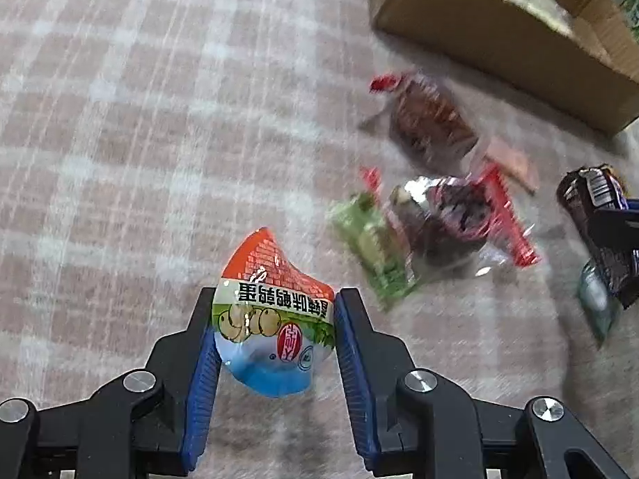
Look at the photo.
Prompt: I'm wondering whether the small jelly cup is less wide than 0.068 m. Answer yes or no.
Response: Yes.

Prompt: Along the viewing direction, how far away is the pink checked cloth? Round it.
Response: 0.17 m.

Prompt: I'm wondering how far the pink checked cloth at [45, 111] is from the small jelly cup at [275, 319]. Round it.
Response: 0.14 m.

